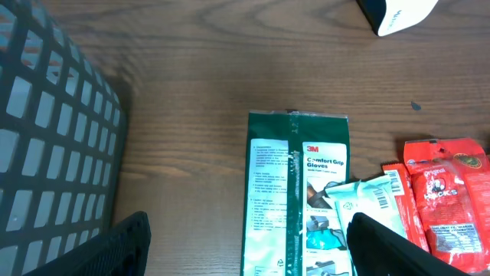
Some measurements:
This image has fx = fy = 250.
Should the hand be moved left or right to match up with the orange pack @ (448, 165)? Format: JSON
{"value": "right"}

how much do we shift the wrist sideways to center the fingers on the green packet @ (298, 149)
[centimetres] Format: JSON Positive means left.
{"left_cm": -7.0}

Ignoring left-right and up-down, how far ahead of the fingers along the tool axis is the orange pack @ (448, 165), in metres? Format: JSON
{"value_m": 0.188}

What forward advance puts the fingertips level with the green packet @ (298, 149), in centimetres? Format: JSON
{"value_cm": 22.2}

